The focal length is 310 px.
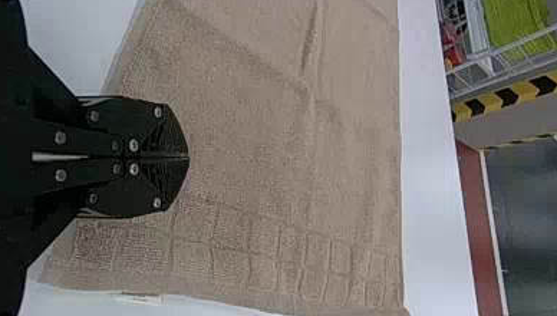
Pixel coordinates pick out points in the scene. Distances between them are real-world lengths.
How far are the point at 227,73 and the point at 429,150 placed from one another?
0.35 m

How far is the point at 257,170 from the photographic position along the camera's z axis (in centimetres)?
26.0

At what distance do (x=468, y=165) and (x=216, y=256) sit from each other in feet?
9.26

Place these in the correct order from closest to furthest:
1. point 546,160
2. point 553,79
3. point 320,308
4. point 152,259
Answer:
1. point 152,259
2. point 320,308
3. point 553,79
4. point 546,160

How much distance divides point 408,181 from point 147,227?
335 millimetres

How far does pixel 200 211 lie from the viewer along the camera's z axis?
0.22 metres

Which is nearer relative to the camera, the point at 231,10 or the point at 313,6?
the point at 231,10

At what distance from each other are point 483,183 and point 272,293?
2.98 metres

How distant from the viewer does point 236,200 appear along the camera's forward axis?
0.24 m

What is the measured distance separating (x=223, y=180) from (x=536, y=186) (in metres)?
4.70

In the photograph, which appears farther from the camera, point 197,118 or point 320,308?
point 320,308

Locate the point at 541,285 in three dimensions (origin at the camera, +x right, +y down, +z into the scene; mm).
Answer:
(2640, 1275, 2985)

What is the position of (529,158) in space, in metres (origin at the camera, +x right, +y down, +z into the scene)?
(3.129, 0.010, 3.713)

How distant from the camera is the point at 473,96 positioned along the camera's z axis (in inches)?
78.97

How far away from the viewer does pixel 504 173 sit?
3.04 m

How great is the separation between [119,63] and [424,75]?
47.0cm

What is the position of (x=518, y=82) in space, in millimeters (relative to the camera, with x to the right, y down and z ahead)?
(1453, -456, 1795)

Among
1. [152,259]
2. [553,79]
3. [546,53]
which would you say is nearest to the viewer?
[152,259]

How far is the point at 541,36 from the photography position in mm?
1278

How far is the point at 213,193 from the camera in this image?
232 millimetres

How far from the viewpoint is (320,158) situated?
0.31 meters

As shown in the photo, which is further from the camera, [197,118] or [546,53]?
[546,53]

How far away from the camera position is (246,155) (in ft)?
0.84
